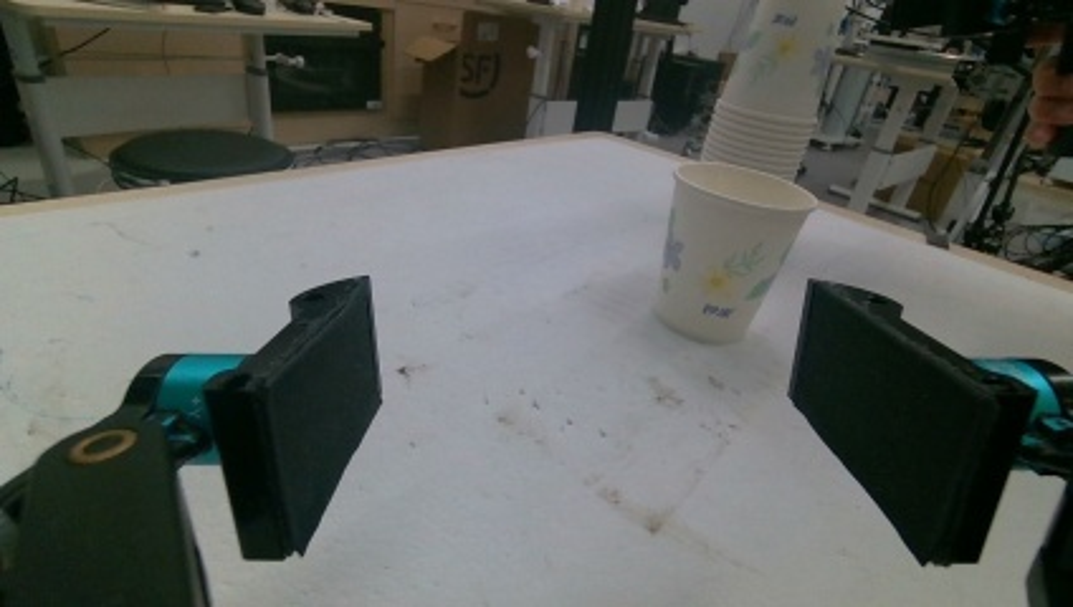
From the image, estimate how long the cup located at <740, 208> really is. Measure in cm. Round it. close to 10 centimetres
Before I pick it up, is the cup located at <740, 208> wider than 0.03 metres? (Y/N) Y
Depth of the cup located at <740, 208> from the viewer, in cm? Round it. 25 centimetres.
